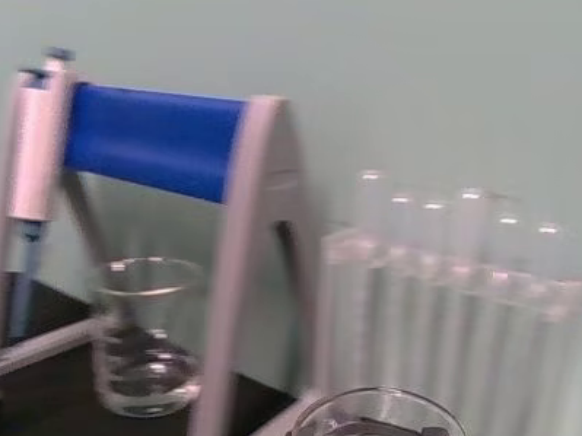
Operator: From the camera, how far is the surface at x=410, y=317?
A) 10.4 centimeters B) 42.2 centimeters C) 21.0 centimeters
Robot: B) 42.2 centimeters
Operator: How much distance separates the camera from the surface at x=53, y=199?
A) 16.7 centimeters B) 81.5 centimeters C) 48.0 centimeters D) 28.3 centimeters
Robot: C) 48.0 centimeters
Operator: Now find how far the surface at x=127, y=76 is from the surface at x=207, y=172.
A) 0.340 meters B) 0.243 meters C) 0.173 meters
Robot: B) 0.243 meters
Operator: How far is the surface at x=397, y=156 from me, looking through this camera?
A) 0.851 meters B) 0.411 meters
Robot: B) 0.411 meters
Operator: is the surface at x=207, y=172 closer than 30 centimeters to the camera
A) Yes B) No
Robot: B) No
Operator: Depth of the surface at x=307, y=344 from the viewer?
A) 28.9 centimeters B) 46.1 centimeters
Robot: B) 46.1 centimeters
